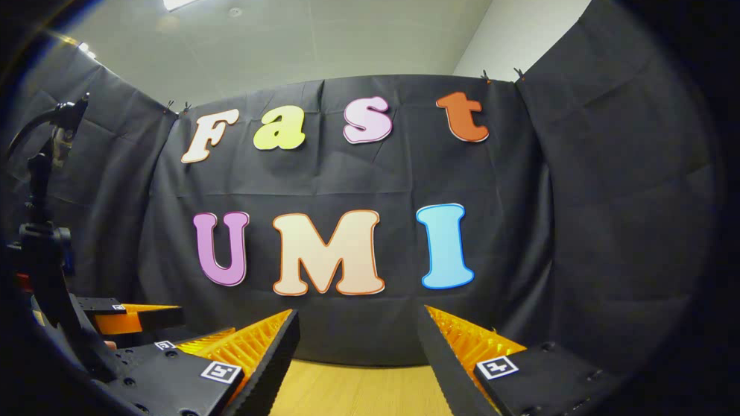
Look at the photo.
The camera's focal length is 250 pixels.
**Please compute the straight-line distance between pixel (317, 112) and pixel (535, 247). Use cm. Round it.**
105

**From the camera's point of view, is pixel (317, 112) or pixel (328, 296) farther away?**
pixel (317, 112)

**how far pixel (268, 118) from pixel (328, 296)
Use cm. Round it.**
87

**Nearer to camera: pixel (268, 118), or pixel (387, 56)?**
pixel (268, 118)

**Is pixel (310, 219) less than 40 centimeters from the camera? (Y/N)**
N

